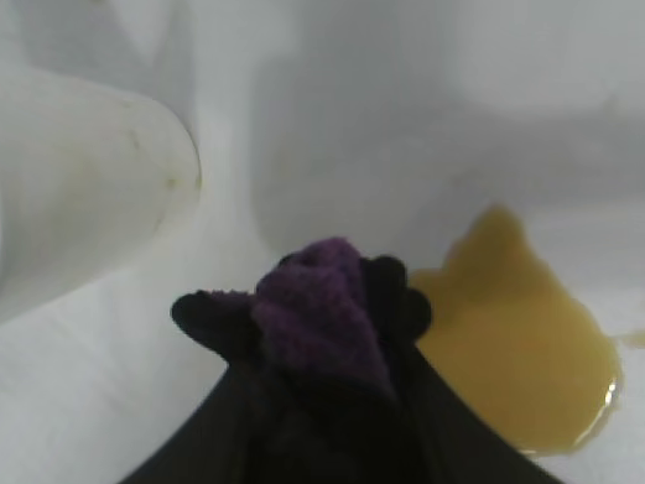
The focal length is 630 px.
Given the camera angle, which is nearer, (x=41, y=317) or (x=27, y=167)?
(x=27, y=167)

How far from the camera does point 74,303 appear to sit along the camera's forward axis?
198mm

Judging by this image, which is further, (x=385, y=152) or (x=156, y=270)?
(x=156, y=270)

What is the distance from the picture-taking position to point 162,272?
0.19 metres

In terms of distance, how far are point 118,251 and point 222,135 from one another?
4.5 centimetres

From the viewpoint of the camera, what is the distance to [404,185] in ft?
0.53

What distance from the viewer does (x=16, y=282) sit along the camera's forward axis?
11.7 cm

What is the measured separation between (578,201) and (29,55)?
162 mm

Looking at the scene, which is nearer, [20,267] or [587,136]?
[20,267]

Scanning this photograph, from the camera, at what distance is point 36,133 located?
0.12 metres

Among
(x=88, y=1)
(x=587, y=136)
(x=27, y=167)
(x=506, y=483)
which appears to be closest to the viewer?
(x=506, y=483)

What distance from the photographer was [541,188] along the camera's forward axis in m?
0.15

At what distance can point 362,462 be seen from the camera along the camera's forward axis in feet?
0.31

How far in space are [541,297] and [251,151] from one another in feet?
0.27

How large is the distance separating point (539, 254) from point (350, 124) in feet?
0.18

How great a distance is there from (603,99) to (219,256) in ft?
0.35

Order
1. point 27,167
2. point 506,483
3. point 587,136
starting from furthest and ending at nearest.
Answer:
1. point 587,136
2. point 27,167
3. point 506,483

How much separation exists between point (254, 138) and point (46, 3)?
0.08 metres

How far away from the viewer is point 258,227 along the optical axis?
0.573 feet

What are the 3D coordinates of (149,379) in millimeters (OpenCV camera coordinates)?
(-52, 41, 192)

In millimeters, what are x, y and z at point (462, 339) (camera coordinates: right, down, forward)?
(35, 24, 160)

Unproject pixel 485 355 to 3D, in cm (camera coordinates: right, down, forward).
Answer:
(4.0, 2.8, 15.8)

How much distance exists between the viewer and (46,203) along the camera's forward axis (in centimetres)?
11.7
